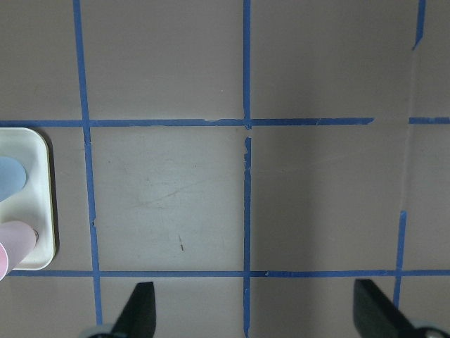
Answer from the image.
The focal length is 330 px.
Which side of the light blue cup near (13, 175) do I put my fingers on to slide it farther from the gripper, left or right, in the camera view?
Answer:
right
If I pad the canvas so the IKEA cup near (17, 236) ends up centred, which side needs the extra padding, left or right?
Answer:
left
